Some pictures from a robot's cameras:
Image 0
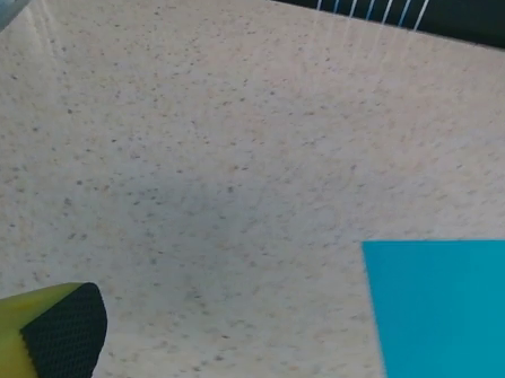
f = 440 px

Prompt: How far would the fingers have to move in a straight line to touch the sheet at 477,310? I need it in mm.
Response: I'd put it at 229mm.

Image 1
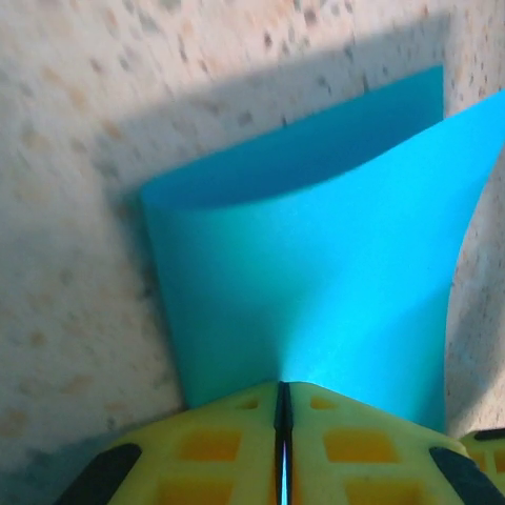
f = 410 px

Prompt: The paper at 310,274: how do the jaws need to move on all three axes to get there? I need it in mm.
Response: Should be 6mm right, 27mm up and 11mm forward.

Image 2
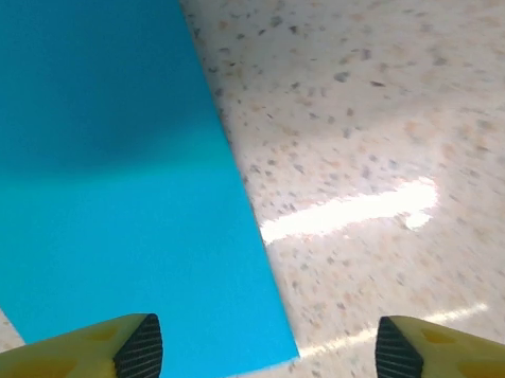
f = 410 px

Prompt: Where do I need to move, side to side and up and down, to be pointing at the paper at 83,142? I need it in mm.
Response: Translate 58mm left and 26mm up.

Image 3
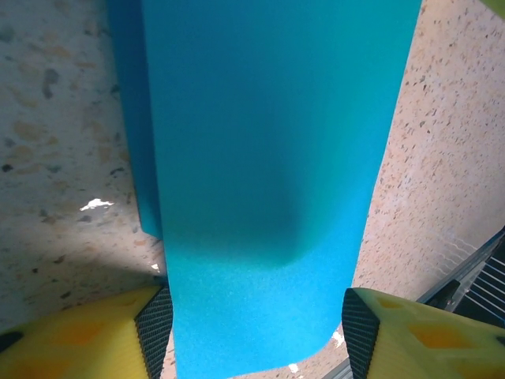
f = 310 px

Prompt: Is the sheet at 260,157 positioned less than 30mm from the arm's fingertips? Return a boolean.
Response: false

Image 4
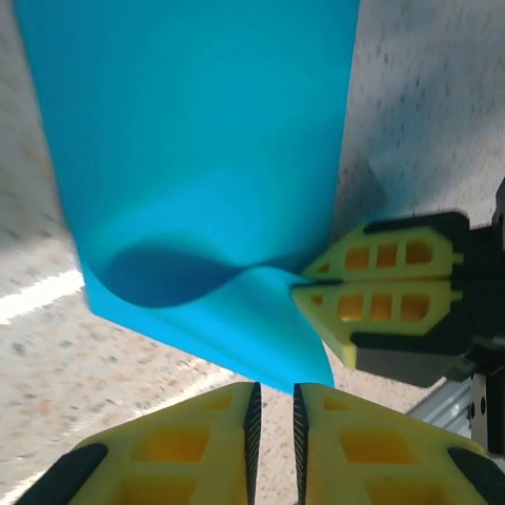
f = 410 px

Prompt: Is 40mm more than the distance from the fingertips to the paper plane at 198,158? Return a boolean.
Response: false

